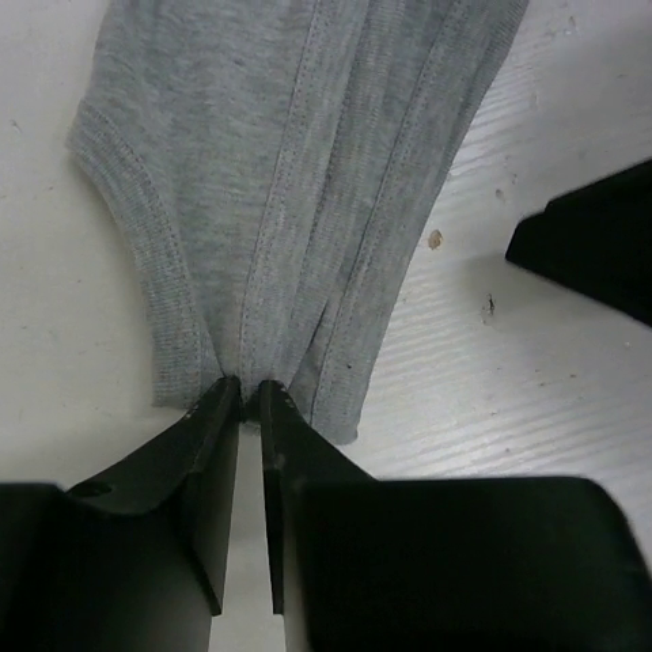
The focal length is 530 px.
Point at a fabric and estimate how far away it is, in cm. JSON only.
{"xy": [266, 146], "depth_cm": 15.1}
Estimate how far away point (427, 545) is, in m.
0.031
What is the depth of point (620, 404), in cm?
16.5
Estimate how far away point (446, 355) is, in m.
0.162
